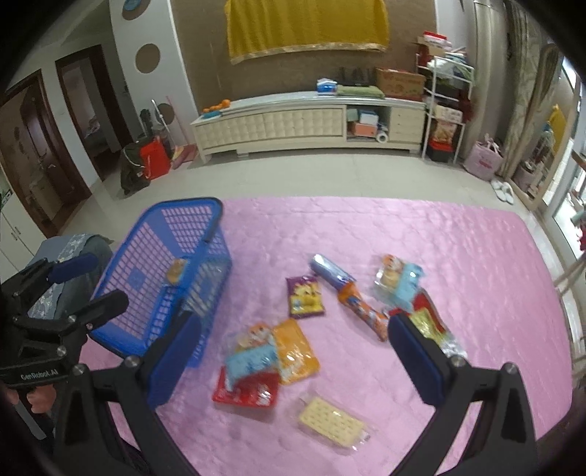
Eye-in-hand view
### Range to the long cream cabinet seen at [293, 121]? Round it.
53 inches.

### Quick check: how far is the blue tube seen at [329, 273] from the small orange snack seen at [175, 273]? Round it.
11 inches.

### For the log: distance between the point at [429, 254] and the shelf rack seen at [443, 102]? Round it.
56 inches.

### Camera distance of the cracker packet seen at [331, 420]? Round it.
8 inches.

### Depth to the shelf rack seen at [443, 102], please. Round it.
40 inches.

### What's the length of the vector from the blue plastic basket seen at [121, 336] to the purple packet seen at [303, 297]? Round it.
12 inches.

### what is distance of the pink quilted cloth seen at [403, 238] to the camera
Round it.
16 inches.

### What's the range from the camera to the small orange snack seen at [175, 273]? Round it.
15 inches.

